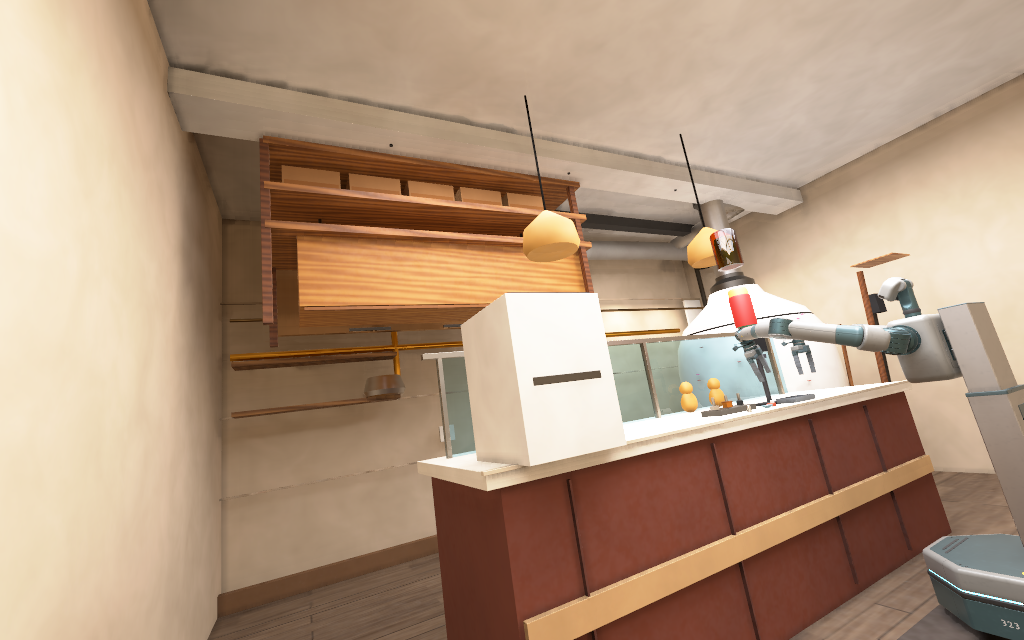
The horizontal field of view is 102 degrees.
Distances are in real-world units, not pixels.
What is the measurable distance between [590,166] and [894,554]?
323.4cm

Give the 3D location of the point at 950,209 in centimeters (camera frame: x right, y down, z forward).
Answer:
(407.2, -102.6, 388.6)

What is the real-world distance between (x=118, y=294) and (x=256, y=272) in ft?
8.399

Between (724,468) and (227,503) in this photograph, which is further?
(227,503)

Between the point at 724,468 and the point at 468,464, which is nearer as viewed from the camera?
the point at 468,464

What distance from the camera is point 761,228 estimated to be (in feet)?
17.894

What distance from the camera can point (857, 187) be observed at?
4517 mm

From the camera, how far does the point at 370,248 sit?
2.842 meters

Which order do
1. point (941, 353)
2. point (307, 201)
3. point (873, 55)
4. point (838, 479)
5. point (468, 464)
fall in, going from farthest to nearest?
point (873, 55), point (307, 201), point (838, 479), point (941, 353), point (468, 464)

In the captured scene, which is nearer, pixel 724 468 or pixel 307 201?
pixel 724 468

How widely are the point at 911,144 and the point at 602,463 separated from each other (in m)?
4.927

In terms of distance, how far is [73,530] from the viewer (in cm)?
116.8

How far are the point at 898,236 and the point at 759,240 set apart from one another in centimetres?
143.4

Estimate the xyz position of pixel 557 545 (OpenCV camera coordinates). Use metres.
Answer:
(0.161, 0.796, 1.478)

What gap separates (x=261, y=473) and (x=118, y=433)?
7.625 feet

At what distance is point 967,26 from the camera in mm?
2872

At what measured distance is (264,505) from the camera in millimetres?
3465

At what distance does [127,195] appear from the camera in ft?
5.383

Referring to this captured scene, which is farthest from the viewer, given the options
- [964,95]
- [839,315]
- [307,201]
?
[839,315]

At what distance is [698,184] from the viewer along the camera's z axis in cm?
416.5

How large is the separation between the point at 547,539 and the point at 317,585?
9.355ft

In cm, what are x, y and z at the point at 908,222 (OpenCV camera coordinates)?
(393.5, -96.8, 415.3)

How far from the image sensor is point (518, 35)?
2.431 m
